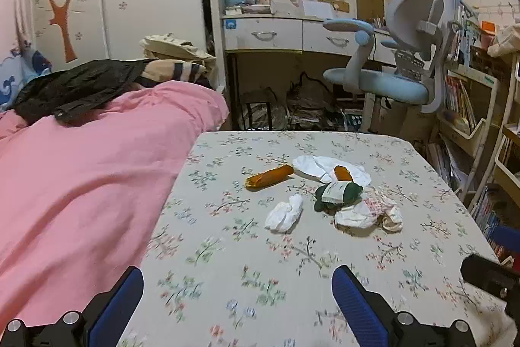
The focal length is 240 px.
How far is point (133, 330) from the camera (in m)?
0.17
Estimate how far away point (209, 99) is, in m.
0.66
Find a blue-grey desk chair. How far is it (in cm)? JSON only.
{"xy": [391, 80], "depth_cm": 56.3}
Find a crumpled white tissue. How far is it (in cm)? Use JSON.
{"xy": [285, 214], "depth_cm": 27.0}
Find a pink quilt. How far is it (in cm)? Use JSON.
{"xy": [66, 184], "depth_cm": 25.0}
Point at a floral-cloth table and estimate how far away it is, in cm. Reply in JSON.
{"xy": [238, 336], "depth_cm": 17.3}
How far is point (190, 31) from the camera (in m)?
0.95
